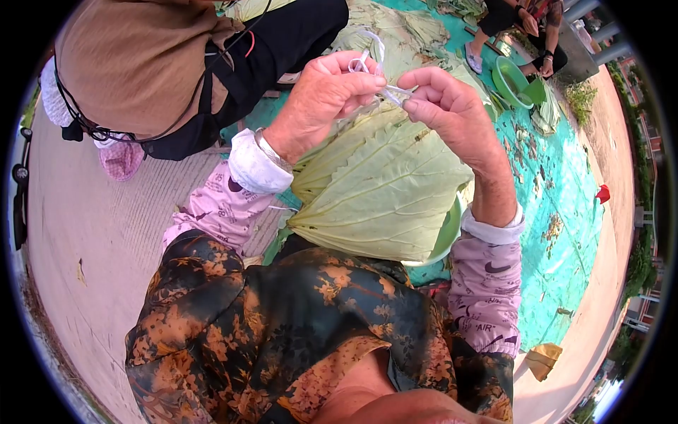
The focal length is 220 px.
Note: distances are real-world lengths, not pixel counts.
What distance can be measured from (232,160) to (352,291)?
199 mm

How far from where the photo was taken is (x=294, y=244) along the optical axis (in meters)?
0.439

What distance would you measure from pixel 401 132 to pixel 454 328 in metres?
0.286

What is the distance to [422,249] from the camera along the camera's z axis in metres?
0.407

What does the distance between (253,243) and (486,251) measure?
2.381ft

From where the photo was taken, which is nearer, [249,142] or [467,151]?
[467,151]

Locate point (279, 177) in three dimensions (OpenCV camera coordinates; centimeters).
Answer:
(-6.4, -3.4, 21.9)

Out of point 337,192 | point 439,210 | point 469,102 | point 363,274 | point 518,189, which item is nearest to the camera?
point 469,102

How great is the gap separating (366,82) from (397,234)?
0.889 feet

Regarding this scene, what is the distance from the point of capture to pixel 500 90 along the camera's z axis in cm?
81.6

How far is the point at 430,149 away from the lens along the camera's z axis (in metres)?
0.302

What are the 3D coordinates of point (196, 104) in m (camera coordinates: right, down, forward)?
(-0.261, -0.194, 0.294)

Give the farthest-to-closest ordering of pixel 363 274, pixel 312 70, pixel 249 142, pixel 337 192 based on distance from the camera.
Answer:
pixel 337 192 → pixel 363 274 → pixel 249 142 → pixel 312 70

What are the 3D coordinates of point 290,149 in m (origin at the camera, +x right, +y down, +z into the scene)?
(-0.049, -0.061, 0.205)

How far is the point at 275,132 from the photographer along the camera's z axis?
18.8 centimetres

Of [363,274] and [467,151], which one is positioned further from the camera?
[363,274]

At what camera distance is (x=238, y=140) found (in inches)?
7.95

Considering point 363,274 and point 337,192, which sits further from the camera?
point 337,192

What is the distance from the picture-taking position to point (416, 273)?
0.773 m

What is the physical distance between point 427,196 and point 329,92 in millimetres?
241

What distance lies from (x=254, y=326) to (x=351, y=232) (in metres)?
0.226

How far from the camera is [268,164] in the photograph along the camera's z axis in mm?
201

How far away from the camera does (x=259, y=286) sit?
202mm
